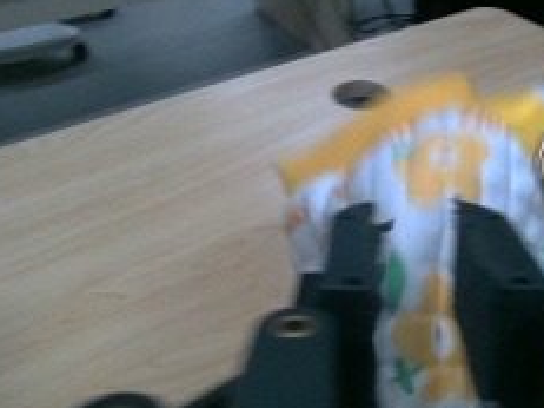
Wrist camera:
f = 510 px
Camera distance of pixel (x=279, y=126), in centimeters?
The camera is 41.1 centimeters from pixel (x=279, y=126).

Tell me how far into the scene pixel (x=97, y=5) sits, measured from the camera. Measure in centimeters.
Maybe 123.9 centimeters.

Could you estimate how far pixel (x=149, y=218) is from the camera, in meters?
I'd say 0.345 meters.

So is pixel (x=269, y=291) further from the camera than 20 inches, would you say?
No

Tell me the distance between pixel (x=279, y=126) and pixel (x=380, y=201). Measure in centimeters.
About 29.4 centimeters apart.

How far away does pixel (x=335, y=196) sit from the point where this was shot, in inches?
Roughly 6.0 inches from the viewpoint.

